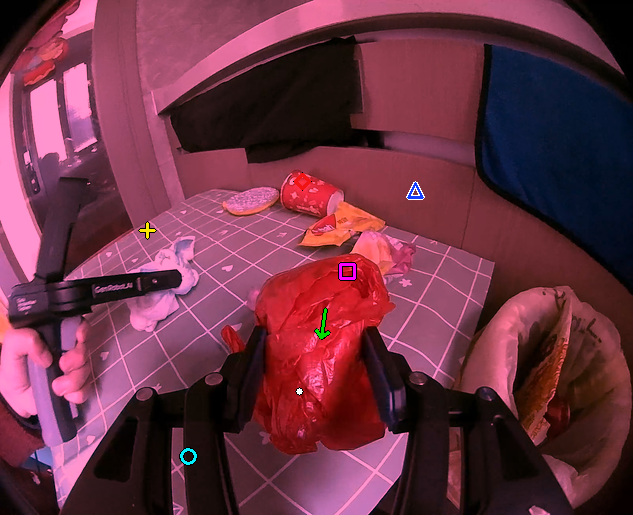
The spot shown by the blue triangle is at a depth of 29.1 cm.
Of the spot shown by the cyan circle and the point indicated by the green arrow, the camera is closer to the spot shown by the cyan circle.
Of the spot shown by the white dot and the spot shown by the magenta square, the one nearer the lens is the spot shown by the white dot.
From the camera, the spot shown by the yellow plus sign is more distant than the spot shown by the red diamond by 7.2 cm.
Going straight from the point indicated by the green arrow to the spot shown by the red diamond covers 30.4 cm.
